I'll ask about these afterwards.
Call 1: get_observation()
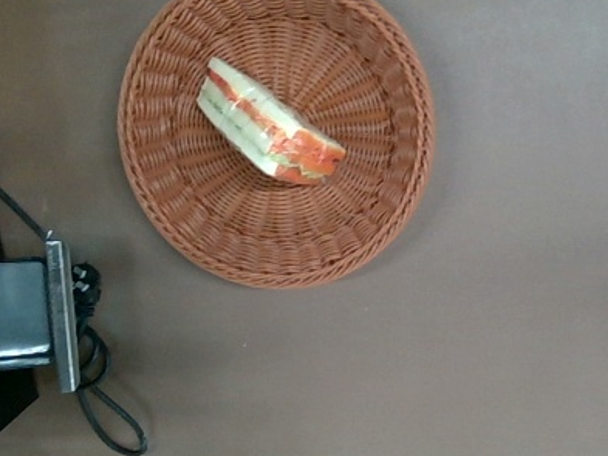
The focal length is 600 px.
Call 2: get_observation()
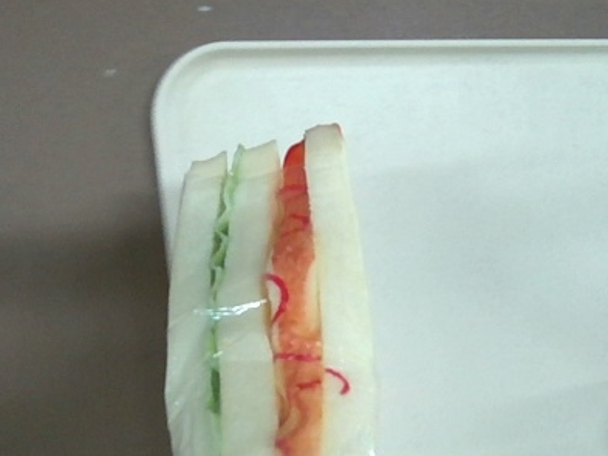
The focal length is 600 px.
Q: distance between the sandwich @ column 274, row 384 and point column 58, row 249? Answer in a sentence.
Measured in 3D, the distance from the sandwich @ column 274, row 384 to point column 58, row 249 is 18.6 cm.
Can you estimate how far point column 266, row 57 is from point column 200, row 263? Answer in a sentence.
Going straight from point column 200, row 263 to point column 266, row 57 covers 15.8 cm.
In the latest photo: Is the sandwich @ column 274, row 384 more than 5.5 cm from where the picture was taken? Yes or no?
yes
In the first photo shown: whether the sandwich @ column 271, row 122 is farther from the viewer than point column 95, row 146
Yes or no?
no
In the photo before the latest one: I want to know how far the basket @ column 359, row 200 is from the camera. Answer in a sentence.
The range from the camera to the basket @ column 359, row 200 is 60.9 cm.
